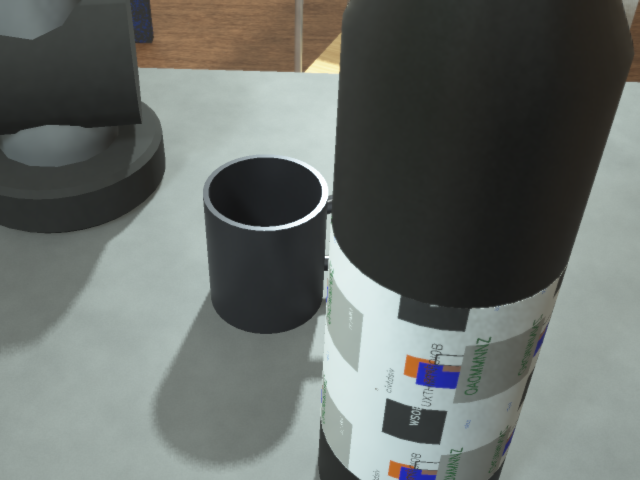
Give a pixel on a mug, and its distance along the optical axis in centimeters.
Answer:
[266,259], 42.2 centimeters

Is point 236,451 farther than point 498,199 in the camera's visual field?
Yes

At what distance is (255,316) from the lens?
450mm

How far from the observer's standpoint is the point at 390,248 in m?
0.257

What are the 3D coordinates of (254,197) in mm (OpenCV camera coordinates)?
(-39, -25, 475)

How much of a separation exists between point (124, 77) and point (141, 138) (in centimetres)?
7.6

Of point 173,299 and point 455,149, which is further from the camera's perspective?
point 173,299

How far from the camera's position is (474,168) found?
227mm

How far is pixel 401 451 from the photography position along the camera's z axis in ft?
1.047

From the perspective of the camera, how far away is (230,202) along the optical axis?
18.39 inches

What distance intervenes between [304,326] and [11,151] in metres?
0.222

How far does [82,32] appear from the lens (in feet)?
1.504

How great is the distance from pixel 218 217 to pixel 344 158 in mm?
168

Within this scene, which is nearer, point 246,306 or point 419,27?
point 419,27

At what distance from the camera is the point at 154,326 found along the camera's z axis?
46.1 centimetres

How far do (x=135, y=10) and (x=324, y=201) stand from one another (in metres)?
2.005

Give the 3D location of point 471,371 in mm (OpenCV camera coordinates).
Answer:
(54, 47, 285)

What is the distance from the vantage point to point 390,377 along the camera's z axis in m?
0.294
